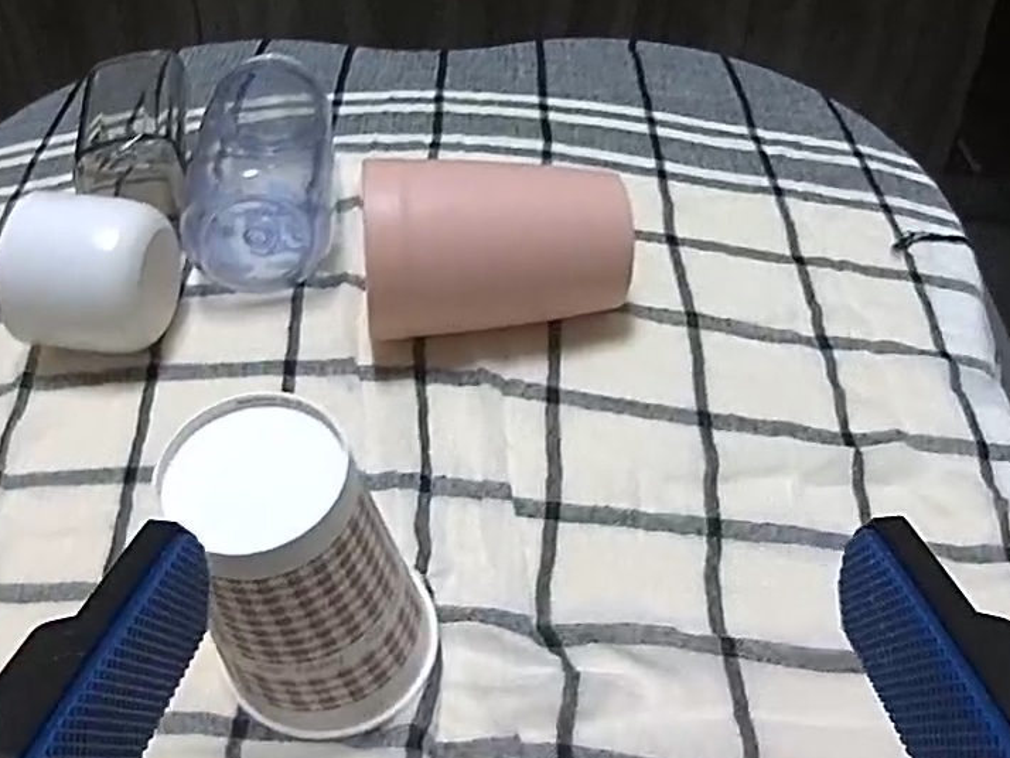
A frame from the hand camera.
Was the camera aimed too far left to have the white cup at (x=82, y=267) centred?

No.

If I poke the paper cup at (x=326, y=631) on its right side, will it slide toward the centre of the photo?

No.

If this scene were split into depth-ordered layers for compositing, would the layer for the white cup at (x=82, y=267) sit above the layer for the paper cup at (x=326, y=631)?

No.

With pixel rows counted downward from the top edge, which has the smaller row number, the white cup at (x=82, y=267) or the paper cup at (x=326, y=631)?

The white cup.

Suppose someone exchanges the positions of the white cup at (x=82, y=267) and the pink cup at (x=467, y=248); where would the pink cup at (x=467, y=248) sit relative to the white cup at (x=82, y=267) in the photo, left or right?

Left.

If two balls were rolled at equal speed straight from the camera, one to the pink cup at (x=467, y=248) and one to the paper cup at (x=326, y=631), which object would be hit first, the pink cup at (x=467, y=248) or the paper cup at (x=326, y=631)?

The paper cup.

